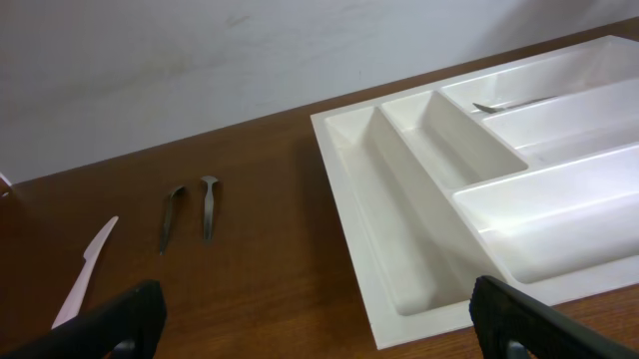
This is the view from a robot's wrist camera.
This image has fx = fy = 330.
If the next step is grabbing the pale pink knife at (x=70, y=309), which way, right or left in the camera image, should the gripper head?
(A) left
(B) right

(A)

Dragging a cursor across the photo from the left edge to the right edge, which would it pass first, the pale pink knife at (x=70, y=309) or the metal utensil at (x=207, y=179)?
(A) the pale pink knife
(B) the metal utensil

(A)

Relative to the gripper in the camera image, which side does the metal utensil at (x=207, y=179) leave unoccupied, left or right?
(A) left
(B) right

(B)

